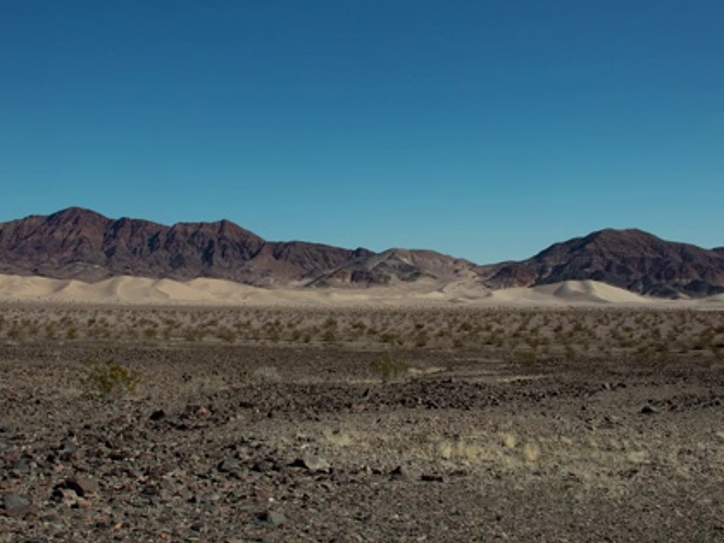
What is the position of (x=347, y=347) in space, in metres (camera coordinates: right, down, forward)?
(-0.71, 3.67, 40.72)

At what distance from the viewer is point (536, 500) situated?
393 inches

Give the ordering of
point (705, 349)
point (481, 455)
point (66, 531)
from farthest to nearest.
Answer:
point (705, 349)
point (481, 455)
point (66, 531)

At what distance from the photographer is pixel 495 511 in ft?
31.0

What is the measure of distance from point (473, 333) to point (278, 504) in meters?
40.4

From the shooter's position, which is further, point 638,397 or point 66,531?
point 638,397

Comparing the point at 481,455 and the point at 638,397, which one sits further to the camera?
the point at 638,397

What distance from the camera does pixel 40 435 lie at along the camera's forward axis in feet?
42.5

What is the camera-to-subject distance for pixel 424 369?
29.5 m

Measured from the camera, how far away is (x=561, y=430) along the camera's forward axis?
14.9m

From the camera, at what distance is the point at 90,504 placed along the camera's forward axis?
351 inches

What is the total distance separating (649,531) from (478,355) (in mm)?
27329

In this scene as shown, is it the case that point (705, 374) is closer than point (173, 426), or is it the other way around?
point (173, 426)

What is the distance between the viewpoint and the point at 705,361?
3306 cm

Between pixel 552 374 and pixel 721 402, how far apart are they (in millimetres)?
8113

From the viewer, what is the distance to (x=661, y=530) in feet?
29.1

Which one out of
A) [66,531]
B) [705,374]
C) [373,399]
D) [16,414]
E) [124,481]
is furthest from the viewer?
[705,374]

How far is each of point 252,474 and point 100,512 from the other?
2.43 meters

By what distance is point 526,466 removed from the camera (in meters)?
11.9

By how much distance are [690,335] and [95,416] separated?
4124 centimetres

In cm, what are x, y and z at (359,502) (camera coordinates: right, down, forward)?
(-3, 264, 961)

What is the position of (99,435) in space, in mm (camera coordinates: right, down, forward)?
(-4068, 2537, 13018)

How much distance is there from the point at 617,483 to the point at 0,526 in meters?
7.40
